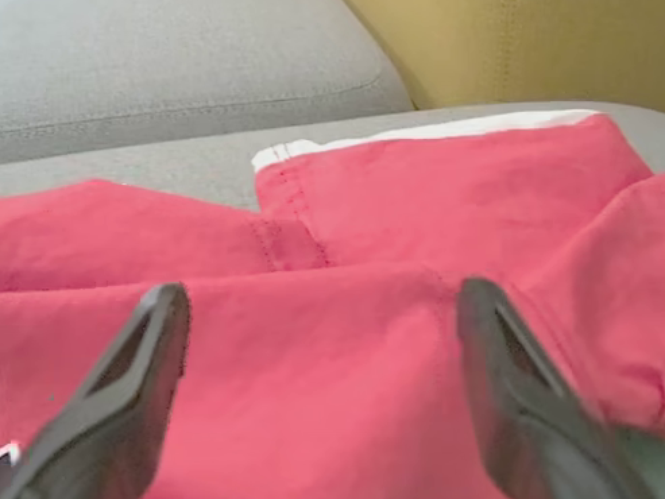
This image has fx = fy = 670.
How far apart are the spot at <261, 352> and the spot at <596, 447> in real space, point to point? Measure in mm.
118 mm
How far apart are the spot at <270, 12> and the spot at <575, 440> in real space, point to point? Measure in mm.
664 mm
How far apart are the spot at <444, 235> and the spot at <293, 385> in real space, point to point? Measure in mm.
78 mm
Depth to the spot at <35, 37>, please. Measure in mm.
Around 616 mm.
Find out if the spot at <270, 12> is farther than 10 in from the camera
yes
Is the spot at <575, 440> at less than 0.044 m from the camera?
no
